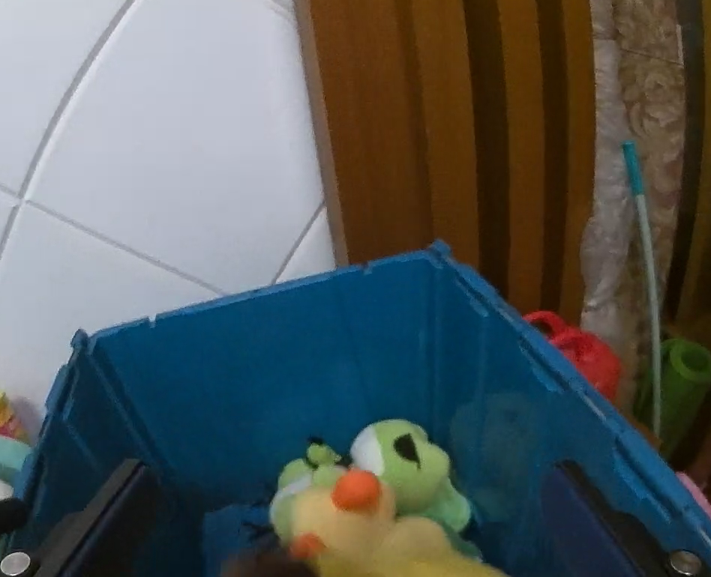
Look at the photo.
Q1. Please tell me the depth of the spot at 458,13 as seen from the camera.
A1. About 51.3 cm.

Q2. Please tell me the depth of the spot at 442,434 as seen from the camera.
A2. About 50.9 cm.

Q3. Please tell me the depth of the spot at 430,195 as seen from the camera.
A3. About 63.9 cm.

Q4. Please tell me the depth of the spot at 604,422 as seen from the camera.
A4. About 23.1 cm.

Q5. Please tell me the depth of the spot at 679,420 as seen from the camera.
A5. About 89.5 cm.

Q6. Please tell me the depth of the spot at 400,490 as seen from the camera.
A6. About 42.8 cm.

